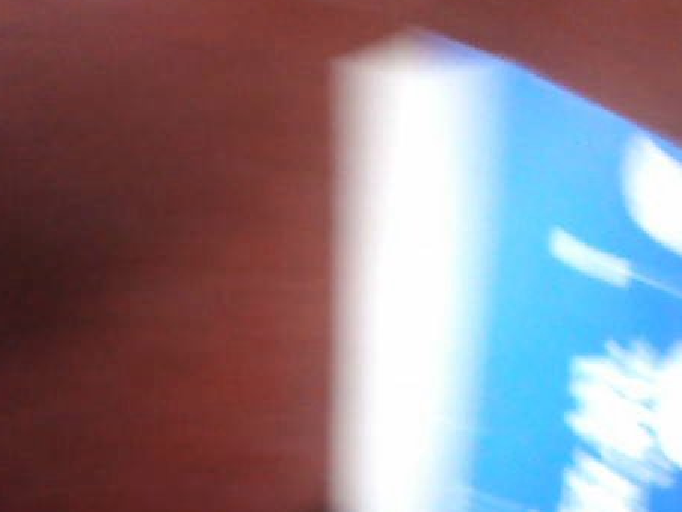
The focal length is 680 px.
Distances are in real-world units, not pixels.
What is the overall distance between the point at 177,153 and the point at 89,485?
0.145 feet

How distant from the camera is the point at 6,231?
83 mm

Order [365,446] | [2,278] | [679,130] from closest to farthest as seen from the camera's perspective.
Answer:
[2,278], [365,446], [679,130]

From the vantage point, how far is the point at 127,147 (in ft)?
0.300

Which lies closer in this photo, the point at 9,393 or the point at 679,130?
the point at 9,393

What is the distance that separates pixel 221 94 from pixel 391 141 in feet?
0.095

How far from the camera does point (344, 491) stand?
0.112 metres

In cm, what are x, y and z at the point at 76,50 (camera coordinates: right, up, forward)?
(-3.2, 2.5, 8.8)

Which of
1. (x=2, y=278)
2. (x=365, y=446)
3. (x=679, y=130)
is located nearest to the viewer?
(x=2, y=278)

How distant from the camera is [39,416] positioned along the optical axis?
85 mm

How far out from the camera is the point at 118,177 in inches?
3.57

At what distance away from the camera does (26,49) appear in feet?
0.277

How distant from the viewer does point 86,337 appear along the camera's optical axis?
0.088m

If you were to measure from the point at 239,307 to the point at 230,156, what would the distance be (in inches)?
0.85

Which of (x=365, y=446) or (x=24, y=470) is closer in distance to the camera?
(x=24, y=470)

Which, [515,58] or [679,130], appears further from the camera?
[679,130]

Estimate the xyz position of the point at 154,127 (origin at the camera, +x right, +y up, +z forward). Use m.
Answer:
(-0.024, 0.017, 0.094)

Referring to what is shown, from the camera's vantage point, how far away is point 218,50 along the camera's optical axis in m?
0.100

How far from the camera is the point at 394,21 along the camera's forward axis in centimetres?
12.0

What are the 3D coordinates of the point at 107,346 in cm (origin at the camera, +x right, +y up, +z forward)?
(-2.9, -1.2, 9.0)

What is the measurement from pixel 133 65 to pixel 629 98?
0.414 feet

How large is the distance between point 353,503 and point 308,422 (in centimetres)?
1.6

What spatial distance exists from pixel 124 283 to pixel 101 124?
0.78 inches
